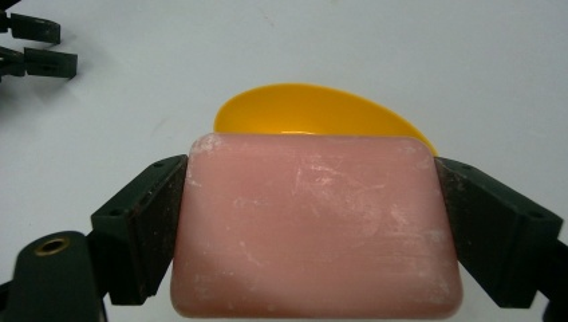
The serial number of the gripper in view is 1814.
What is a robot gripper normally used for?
It is used to grasp, hold and move objects.
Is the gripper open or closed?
Closed around an object
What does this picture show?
A dark gripper holds a pink, rounded rectangular block above a pale surface, with a yellow rounded object partly hidden behind it.
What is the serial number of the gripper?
1814
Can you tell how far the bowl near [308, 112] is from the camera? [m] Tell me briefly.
Depth: 0.183 m.
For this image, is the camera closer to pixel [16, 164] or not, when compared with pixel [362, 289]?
nope
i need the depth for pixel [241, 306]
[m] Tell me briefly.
Roughly 0.068 m from the viewpoint.
